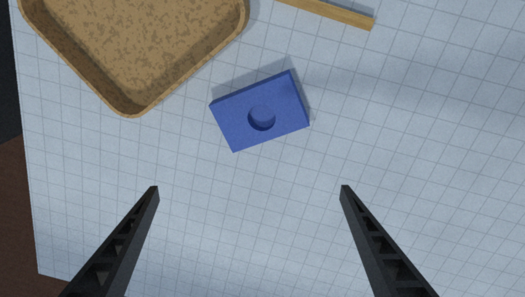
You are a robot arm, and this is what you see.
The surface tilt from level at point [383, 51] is 0°.
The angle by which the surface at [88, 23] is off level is 0°.
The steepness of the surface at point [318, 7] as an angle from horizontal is 0°.
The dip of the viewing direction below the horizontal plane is 63°.
